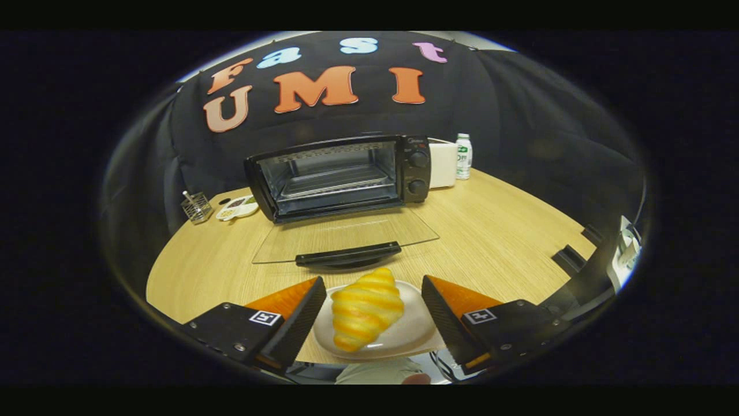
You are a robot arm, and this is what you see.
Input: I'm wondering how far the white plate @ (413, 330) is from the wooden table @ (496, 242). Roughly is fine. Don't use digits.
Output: nine inches
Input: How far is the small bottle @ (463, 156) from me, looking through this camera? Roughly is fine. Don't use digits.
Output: twenty-two inches
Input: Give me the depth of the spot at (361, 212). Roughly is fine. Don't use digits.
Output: sixteen inches
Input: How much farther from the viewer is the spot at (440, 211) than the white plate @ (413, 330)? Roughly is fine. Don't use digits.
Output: ten inches
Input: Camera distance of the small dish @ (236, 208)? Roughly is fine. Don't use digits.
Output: eighteen inches
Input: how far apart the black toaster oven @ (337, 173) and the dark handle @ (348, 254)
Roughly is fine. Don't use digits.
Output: twelve inches
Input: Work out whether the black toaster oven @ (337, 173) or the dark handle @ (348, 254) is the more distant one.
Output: the black toaster oven
